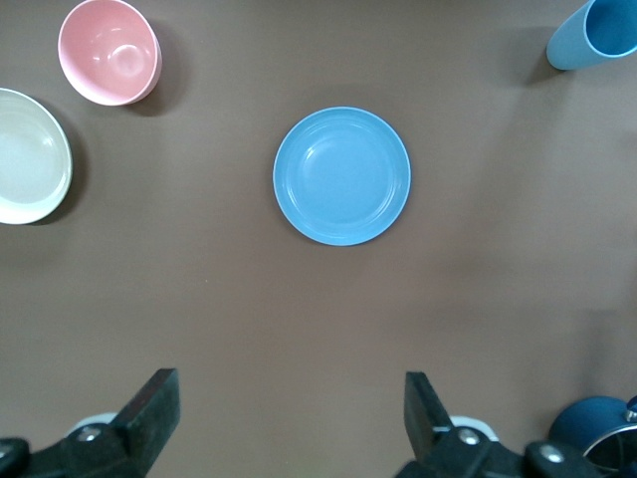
Query: Estimate depth: the spot at pixel (279, 399). In cm, please.
Result: 65.1 cm
Query: Estimate depth: the spot at pixel (119, 453). In cm, please.
Result: 10.1 cm
Query: Estimate the camera's range to the spot at pixel (411, 77). In cm, please.
Result: 55.3 cm
Query: What distance is the spot at pixel (618, 443) from the camera at (cm)?
Result: 54.1 cm
Query: How much distance lies between the spot at pixel (411, 77) and the spot at pixel (501, 381), point to point (cm)?
Result: 50.1 cm
Query: Estimate the camera's range to the spot at pixel (363, 120). In cm, please.
Result: 55.6 cm
Query: What's the straight distance from the spot at pixel (363, 120) over to the spot at pixel (119, 453) (cm)?
Result: 52.2 cm
Query: Give me the depth of the spot at pixel (586, 40). In cm, please.
Result: 45.6 cm
